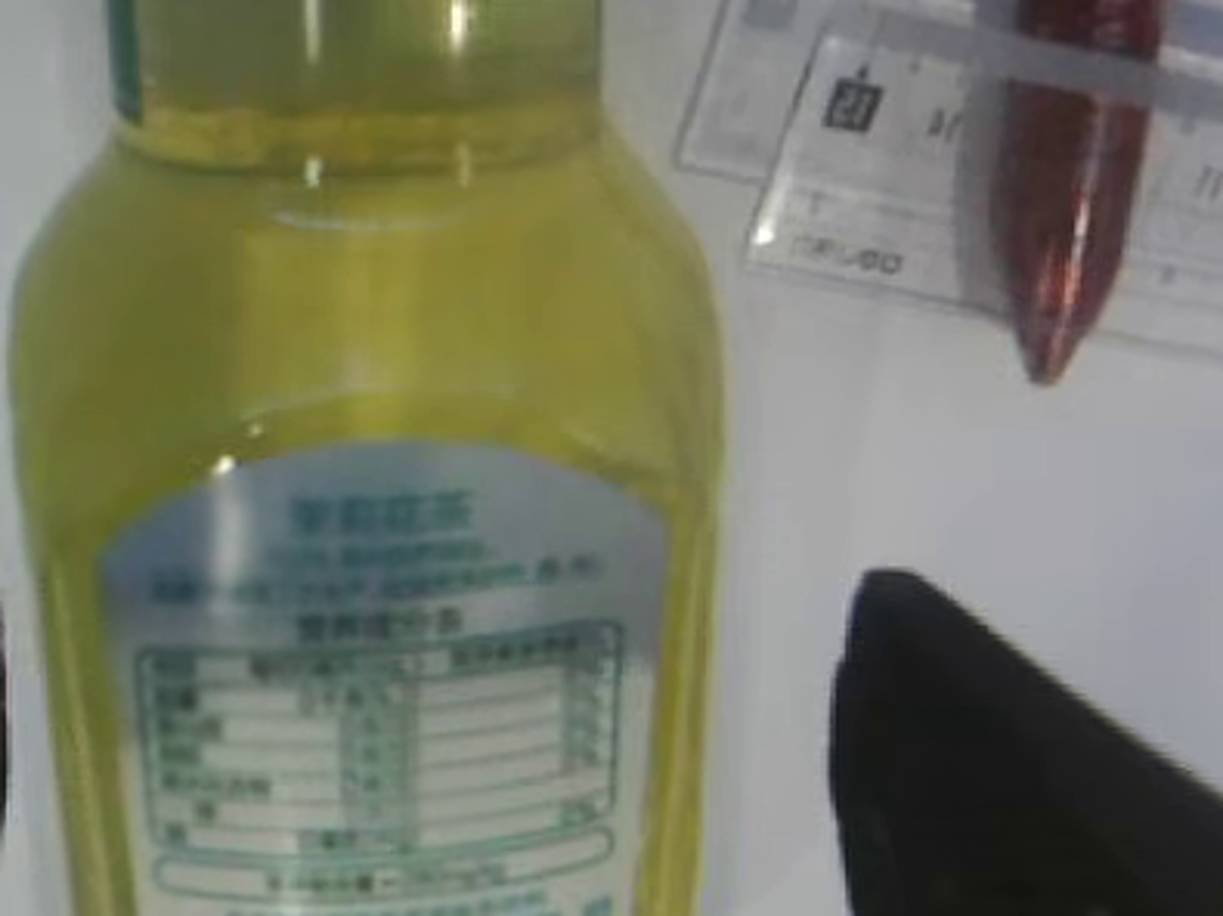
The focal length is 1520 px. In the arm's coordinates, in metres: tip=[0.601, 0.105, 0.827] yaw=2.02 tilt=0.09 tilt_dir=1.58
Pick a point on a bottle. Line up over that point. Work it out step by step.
Bottle: pixel (363, 357)
Going straight down, the gripper lands at: (423, 679)
Gap right in the picture ≈ -0.004 m
Gap up in the picture ≈ 0.028 m
Picture right, in the arm's axes = (cos(yaw), sin(yaw)) = (cos(2.02), sin(2.02)) = (-0.434, 0.901)
Picture up, in the arm's axes = (-sin(yaw), cos(yaw)) = (-0.901, -0.434)
Move = gap right × picture right + gap up × picture up = -0.004 × (-0.434, 0.901) + 0.028 × (-0.901, -0.434) = (-0.023, -0.016) m
Target = tip + move = (0.601, 0.105) + (-0.023, -0.016) = (0.578, 0.089) m
Distance to move = √((-0.023)² + (-0.016)²) = 0.028 m
Lined up already (within 0.02 m)? 0.028 ≥ 0.02, so no
